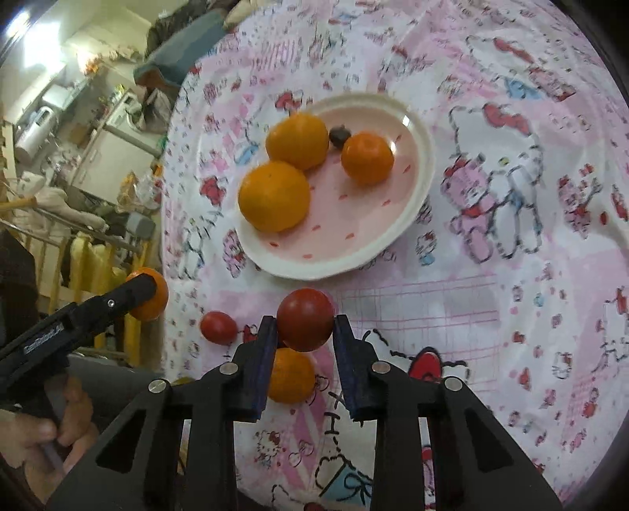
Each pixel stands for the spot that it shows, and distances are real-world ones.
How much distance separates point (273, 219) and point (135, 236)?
6.193 feet

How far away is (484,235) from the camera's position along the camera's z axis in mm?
122

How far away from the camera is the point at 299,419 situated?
16.0 cm

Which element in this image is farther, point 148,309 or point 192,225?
point 192,225

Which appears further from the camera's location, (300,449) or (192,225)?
(192,225)

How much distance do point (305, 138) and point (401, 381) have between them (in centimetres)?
19.9

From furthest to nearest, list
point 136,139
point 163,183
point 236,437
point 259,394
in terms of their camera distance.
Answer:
point 136,139
point 163,183
point 236,437
point 259,394

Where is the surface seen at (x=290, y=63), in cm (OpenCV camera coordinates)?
(-2.4, -33.8, 30.9)

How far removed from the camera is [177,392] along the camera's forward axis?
0.063 m

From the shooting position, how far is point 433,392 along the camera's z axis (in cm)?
6.3

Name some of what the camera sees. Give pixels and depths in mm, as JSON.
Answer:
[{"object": "small tomato", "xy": [218, 327], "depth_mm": 211}, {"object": "plate", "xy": [417, 197], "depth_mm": 144}, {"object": "red tomato", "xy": [306, 324], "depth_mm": 109}]

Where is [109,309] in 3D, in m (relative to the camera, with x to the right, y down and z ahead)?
(-0.129, 0.031, 0.120)

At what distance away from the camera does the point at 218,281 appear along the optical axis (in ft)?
0.801

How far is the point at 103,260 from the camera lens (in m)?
1.238

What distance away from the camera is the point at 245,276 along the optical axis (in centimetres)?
23.5

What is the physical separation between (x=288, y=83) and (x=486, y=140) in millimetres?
288

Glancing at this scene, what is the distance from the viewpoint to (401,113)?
16.8cm

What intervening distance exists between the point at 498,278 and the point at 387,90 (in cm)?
21.4
